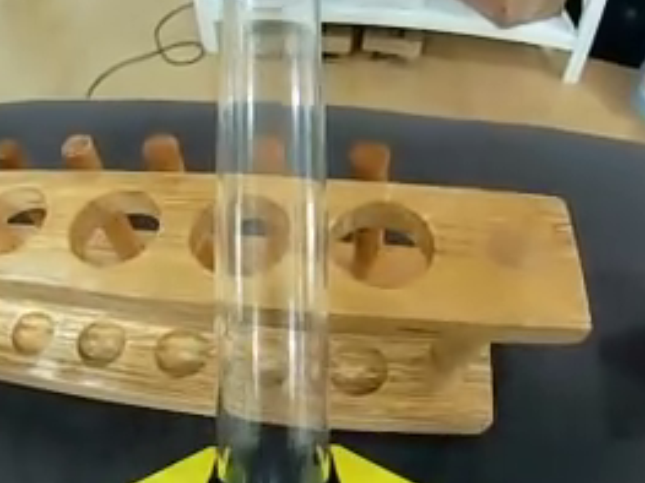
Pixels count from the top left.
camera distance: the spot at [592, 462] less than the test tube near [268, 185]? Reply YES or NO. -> NO
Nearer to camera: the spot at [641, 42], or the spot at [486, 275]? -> the spot at [486, 275]
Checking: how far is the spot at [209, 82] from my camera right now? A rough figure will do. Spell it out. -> one hundred forty-seven centimetres
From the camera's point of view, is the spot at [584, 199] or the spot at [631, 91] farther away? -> the spot at [631, 91]
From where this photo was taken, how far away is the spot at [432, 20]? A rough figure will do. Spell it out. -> one hundred thirty-six centimetres
